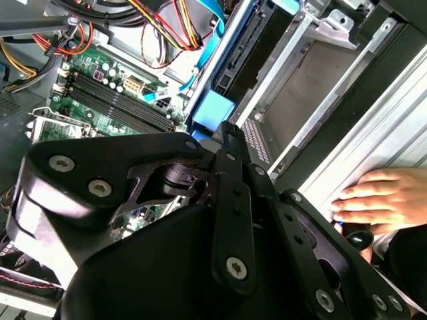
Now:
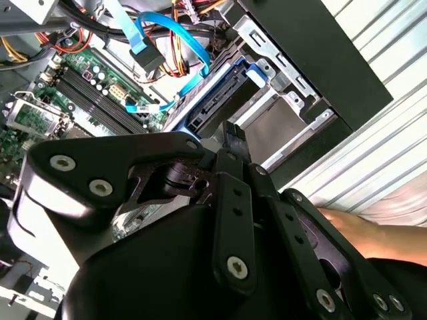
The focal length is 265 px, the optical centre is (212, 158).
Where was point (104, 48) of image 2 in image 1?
[109, 43]
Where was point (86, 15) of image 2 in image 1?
[82, 4]
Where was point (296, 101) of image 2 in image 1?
[342, 21]
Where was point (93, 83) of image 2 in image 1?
[106, 82]
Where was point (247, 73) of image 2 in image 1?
[274, 0]
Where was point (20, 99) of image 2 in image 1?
[39, 117]
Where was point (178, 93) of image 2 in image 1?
[196, 66]
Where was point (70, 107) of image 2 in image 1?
[89, 115]
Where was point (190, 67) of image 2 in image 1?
[202, 39]
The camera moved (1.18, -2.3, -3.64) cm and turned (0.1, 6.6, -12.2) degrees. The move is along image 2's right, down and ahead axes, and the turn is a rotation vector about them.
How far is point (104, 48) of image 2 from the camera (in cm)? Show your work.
In image 1: (109, 43)
Lens distortion: small
Corrected for the turn = (109, 43) rotated by (-0.1, -6.6, 12.2) degrees = (101, 15)
Parallax in y = 15 − 48 = -33 px
Pixels from centre = 15 − 158 = -143 px
Depth = (focal length × move down − pixels from centre × move ahead) ÷ parallax = (265 × (-2.3) − (-143) × (-3.64)) ÷ (-33) = (-609.5 − 520.52) ÷ (-33) = -1130.02 ÷ (-33) = 34.2 cm
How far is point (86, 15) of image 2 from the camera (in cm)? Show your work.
In image 1: (82, 4)
Lens distortion: small
Corrected for the turn = (82, 4) rotated by (-0.1, -6.6, 12.2) degrees = (81, -33)
Parallax in y = -33 − 15 = -48 px
Pixels from centre = -33 − 158 = -191 px
Depth = (focal length × move down − pixels from centre × move ahead) ÷ parallax = (265 × (-2.3) − (-191) × (-3.64)) ÷ (-48) = (-609.5 − 695.24) ÷ (-48) = -1304.74 ÷ (-48) = 27.2 cm
